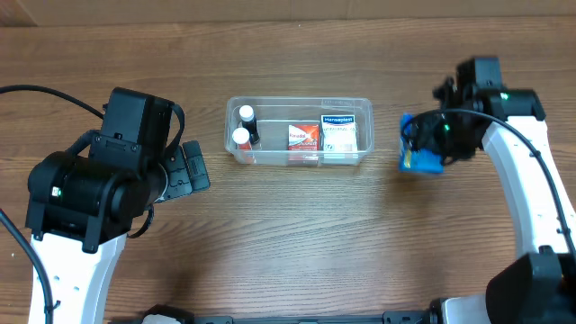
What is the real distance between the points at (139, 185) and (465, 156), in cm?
55.4
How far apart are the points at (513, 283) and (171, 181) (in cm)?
41.1
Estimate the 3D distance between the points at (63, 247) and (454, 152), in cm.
60.2
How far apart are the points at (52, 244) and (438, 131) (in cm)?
57.7
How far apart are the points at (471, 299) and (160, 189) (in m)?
0.458
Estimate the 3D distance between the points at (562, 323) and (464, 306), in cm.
17.9
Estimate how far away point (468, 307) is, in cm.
59.8
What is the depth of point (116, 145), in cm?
39.3
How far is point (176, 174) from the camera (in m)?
0.520
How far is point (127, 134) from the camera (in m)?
0.392
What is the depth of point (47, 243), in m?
0.340
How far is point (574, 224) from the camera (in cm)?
43.2
